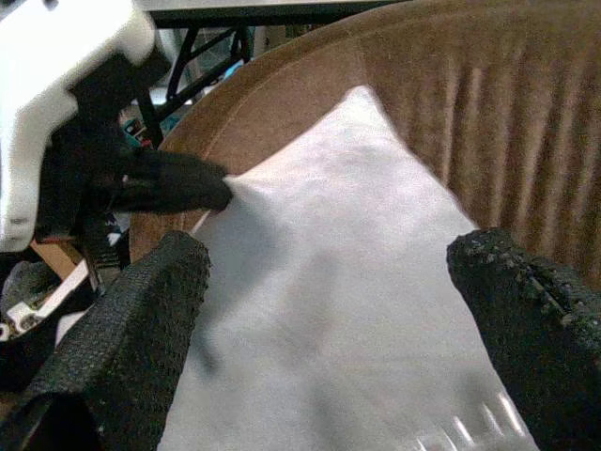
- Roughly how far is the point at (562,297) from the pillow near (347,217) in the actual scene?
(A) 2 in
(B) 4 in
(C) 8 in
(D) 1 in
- (C)
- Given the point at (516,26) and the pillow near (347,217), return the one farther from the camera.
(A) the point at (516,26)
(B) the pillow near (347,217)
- (A)
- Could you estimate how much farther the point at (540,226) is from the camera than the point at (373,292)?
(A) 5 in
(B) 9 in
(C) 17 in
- (B)
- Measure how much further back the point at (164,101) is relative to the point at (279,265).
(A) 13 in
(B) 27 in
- (B)
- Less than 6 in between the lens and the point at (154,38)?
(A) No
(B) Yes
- (B)
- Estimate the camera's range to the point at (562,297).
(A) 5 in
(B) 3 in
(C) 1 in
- (B)
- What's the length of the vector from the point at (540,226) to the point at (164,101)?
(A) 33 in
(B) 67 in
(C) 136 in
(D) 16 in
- (A)
